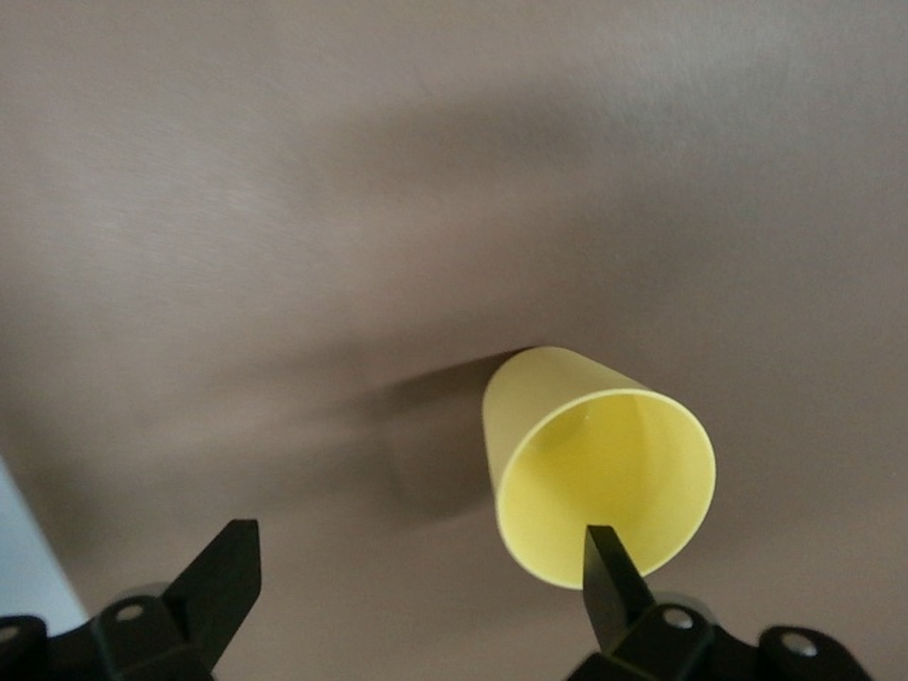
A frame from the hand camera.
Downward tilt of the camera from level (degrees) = 72
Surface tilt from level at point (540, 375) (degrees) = 83
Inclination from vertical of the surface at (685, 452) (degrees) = 5
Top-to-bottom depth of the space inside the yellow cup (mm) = 75
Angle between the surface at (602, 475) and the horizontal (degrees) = 75
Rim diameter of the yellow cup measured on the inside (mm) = 74
